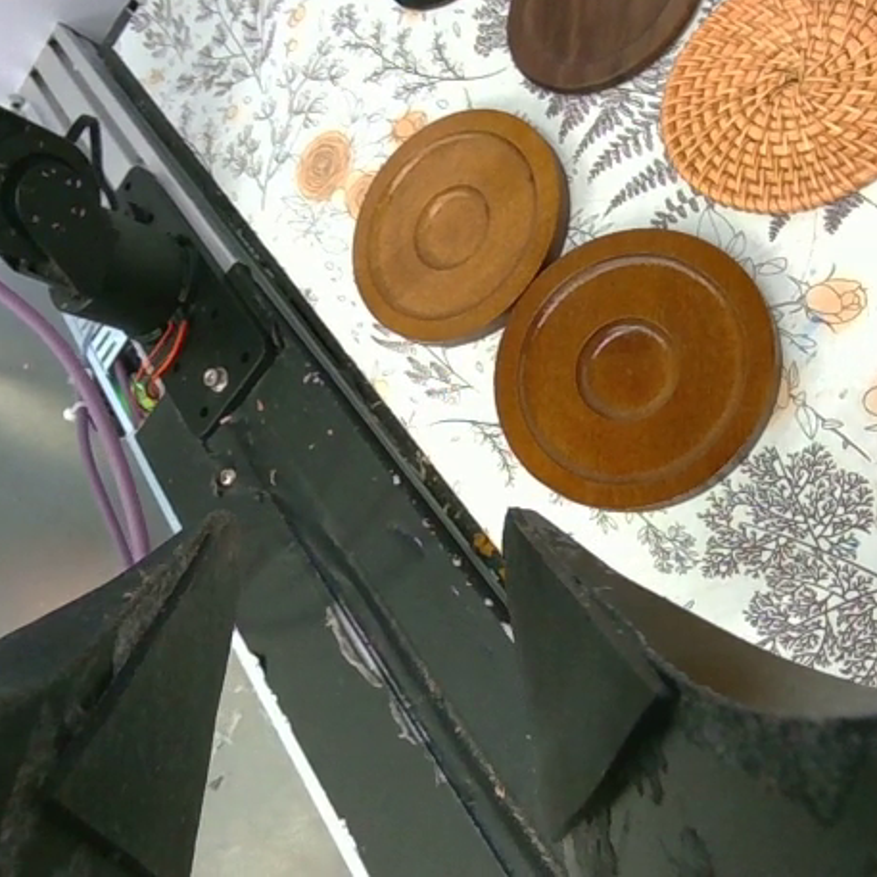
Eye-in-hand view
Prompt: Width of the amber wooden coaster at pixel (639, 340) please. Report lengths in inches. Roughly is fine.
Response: The amber wooden coaster at pixel (639, 340): about 4 in.

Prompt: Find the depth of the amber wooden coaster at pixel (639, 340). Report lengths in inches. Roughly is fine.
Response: Maybe 13 in.

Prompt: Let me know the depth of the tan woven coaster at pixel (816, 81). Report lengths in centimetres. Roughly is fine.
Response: Roughly 29 cm.

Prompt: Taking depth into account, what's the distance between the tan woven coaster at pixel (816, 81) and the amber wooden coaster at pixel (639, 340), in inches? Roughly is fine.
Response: Roughly 4 in in a straight line.

